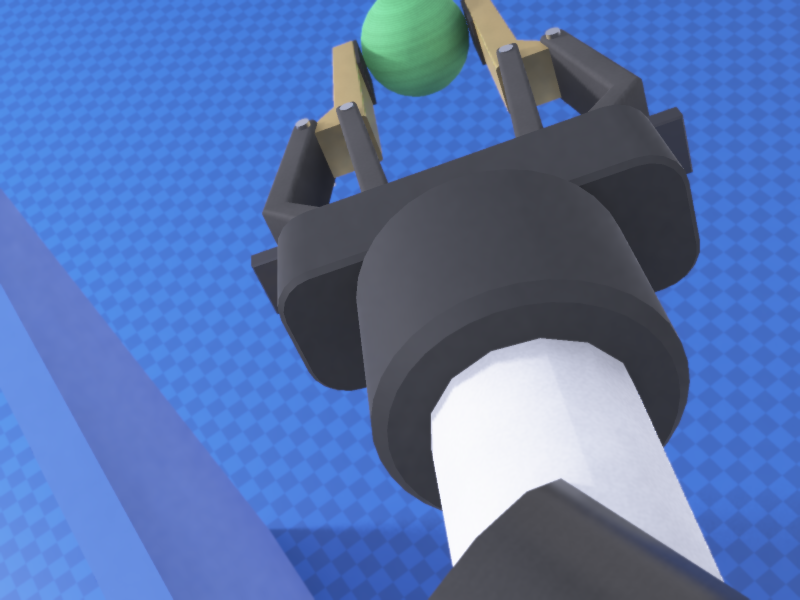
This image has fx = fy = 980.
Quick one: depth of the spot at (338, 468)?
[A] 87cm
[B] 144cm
[B] 144cm
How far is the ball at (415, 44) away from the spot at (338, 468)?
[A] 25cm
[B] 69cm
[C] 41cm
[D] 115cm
[D] 115cm
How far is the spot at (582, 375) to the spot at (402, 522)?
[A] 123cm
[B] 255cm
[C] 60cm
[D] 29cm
[A] 123cm
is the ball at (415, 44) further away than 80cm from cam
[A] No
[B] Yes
[A] No
